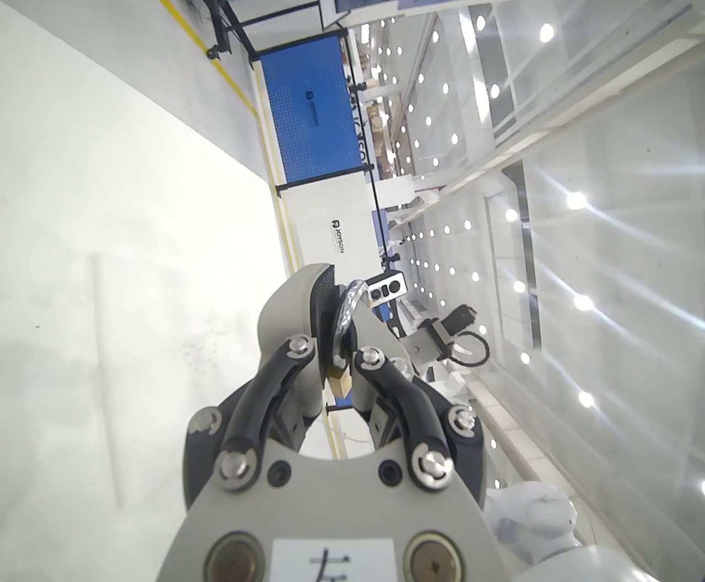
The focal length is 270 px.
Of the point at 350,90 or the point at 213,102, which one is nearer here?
the point at 213,102

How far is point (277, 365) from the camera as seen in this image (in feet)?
0.281

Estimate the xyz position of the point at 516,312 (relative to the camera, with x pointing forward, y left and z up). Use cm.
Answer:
(651.3, -439.5, -55.2)

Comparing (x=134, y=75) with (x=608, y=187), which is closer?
(x=134, y=75)

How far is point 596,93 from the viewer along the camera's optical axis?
3.853m

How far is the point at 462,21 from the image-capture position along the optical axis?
534.6cm

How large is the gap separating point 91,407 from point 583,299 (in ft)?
23.424

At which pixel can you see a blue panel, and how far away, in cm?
[314,111], 279.3 cm

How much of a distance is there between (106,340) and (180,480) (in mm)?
156

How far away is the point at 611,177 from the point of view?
4318mm

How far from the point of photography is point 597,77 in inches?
145.55

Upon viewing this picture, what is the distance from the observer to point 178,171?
1.018 feet

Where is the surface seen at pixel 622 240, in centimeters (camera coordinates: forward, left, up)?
(434.2, -500.4, 89.5)

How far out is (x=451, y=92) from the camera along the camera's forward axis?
6.311 m

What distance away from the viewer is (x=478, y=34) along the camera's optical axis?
5338 millimetres

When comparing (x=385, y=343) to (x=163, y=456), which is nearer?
(x=385, y=343)

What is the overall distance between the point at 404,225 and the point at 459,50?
4.368 meters

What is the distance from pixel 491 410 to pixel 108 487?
8073 mm
